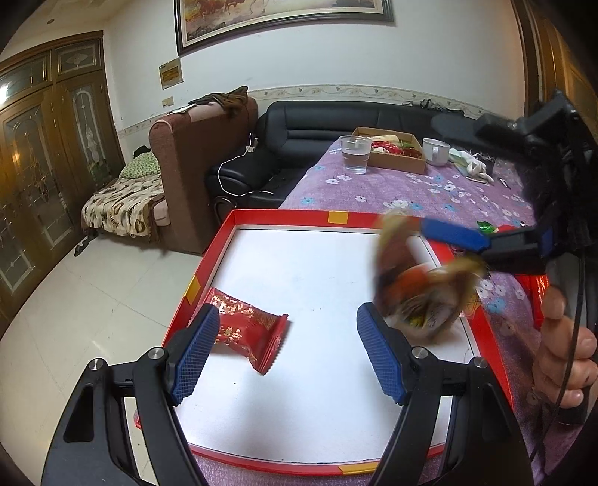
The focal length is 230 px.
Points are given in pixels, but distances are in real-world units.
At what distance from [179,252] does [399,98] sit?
197.4cm

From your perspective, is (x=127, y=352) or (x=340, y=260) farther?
(x=127, y=352)

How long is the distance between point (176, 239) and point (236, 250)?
1329mm

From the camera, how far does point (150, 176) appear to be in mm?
1819

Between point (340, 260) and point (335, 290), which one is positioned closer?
point (335, 290)

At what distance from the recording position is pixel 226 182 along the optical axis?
1.226 metres

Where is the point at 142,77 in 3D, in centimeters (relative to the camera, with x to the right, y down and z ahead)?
(-162.8, -188.1, 167.5)

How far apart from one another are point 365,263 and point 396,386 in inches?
7.22

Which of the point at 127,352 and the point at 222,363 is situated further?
the point at 127,352

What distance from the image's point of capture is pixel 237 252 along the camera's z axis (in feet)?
0.840

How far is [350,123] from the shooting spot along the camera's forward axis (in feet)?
4.418

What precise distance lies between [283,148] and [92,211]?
1818 mm

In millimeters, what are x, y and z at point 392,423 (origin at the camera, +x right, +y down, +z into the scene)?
(70, 119, 108)

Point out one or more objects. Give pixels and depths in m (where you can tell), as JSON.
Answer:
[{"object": "white mug", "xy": [435, 151], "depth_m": 0.473}, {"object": "clear cup", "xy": [355, 153]}, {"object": "cardboard box", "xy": [396, 159], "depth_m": 0.466}, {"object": "red snack packet", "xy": [249, 329], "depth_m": 0.151}, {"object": "purple flowered cloth", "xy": [411, 187], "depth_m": 0.397}, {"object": "shallow red-rimmed tray", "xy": [209, 254], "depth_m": 0.219}]

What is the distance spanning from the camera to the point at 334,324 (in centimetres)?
17.9

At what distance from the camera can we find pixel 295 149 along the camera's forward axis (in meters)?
1.450

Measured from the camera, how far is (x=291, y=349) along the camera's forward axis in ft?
0.528

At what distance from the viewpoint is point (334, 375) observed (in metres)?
0.143
